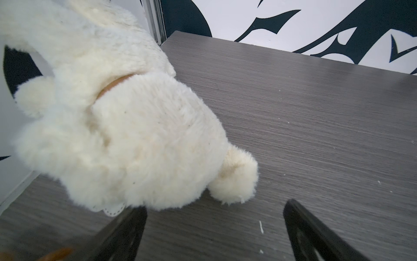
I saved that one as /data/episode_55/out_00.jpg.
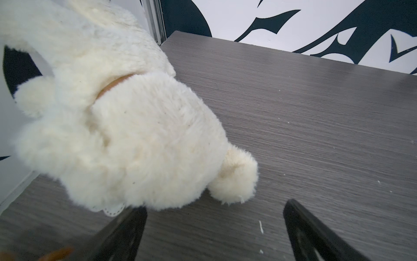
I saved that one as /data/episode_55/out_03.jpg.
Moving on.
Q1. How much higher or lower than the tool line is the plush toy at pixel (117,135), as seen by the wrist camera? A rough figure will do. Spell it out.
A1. up by forty-six millimetres

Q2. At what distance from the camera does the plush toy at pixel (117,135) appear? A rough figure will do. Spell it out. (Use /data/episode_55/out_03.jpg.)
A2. eighty-two millimetres

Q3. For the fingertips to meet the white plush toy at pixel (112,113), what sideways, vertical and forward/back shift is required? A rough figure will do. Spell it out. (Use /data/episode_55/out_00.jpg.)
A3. left by sixty-two millimetres, up by fifty-four millimetres, forward by twenty-three millimetres

